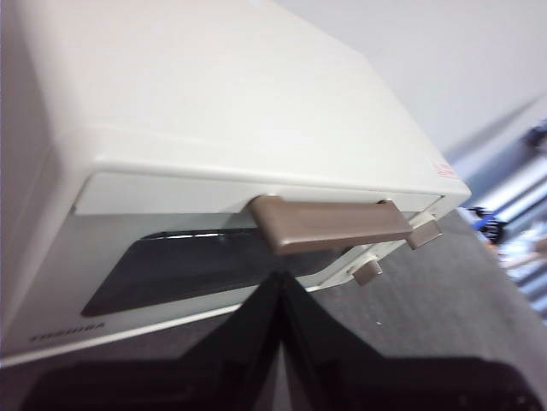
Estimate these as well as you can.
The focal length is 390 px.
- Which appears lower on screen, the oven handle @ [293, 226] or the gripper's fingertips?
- In the picture, the gripper's fingertips appear lower than the oven handle @ [293, 226].
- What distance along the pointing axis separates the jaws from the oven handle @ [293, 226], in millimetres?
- Close to 58 millimetres.
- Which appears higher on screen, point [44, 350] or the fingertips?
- The fingertips are higher in the photo.
